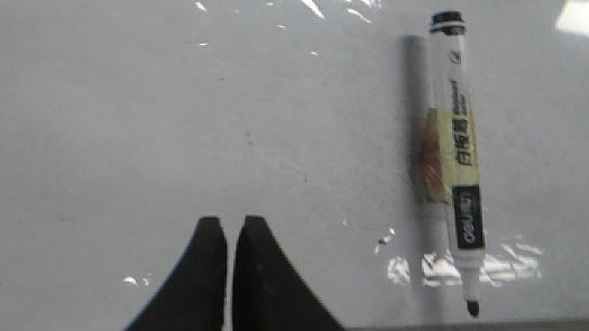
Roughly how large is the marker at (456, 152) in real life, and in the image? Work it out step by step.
True span: about 13.7 cm
Edge pixels: (444, 11), (471, 314)
Span in pixels = sqrt((471 - 444)^2 + (314 - 11)^2) = 304 px
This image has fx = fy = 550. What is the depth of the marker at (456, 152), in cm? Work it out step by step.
Distance = focal length * true span / span in pixels = 550 * 13.7 / 304 = 24.8 cm
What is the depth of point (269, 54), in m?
0.254
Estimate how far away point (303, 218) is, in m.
0.248
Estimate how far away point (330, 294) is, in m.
0.248
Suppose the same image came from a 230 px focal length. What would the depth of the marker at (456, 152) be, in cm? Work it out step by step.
Distance = focal length * true span / span in pixels = 230 * 13.7 / 304 = 10.4 cm
